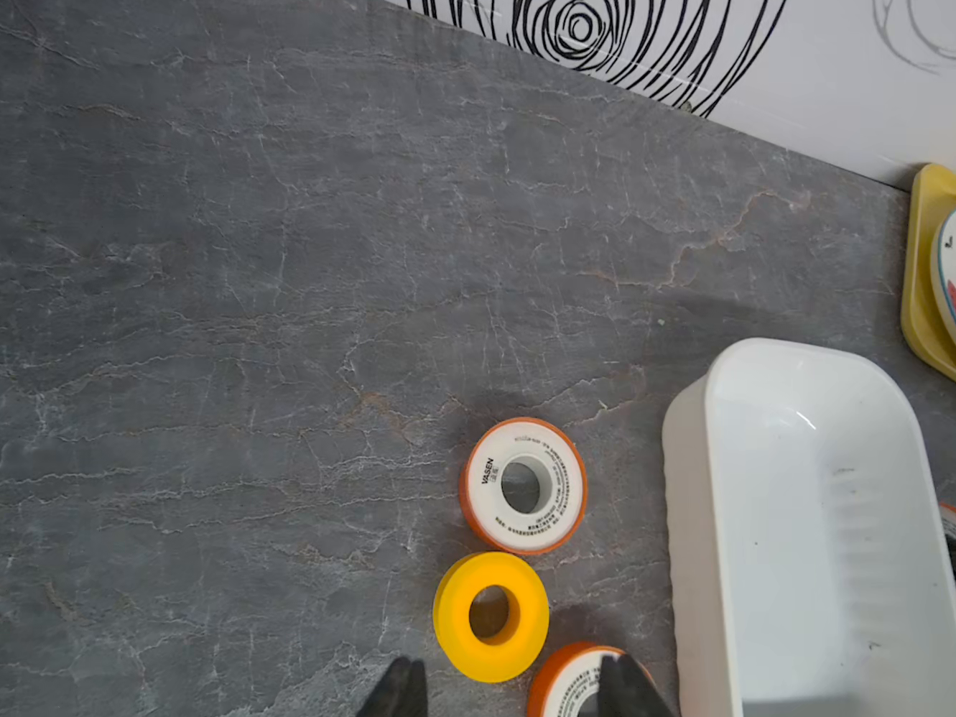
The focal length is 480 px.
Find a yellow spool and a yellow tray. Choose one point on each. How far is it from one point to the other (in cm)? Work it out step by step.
Yellow spool: pixel (489, 659), depth ≈ 23.9 cm
Yellow tray: pixel (939, 190), depth ≈ 47.7 cm
Gap in the image plane ≈ 53.9 cm
Depth gap = 47.7 - 23.9 = 23.8 cm
Distance = √(gap in the image plane² + depth gap²) = √(53.9² + 23.8²) = 58.9 cm
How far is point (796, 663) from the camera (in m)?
0.310
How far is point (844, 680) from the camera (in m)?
0.316
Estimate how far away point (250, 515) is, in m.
0.247
